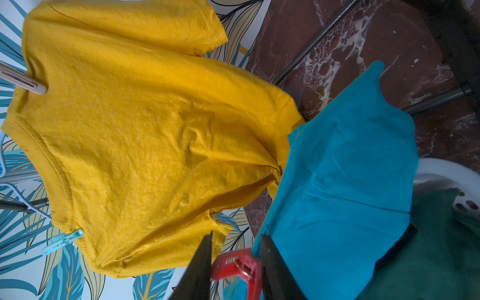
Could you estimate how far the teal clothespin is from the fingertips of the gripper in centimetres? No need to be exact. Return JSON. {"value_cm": 35}
